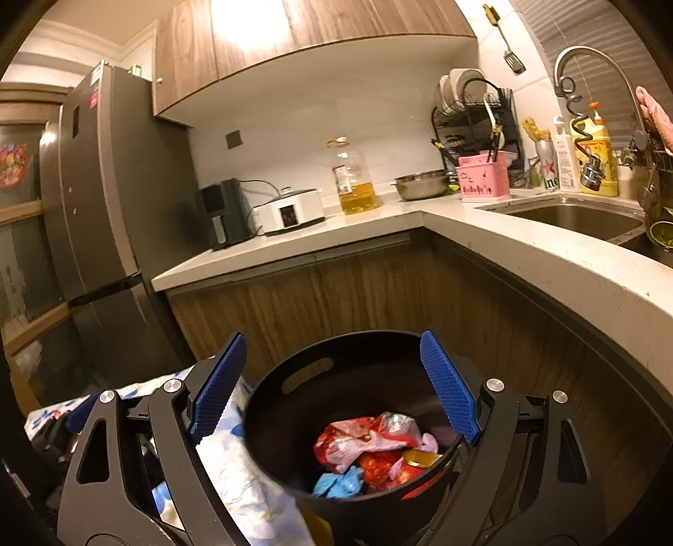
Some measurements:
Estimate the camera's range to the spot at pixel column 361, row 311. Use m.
0.80 m.
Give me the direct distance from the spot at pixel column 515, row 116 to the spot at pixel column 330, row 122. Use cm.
87 cm.
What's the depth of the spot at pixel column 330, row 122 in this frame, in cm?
113 cm.
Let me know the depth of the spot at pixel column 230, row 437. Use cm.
27 cm.
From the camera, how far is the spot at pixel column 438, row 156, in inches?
45 in.
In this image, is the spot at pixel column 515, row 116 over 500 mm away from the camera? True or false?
True.
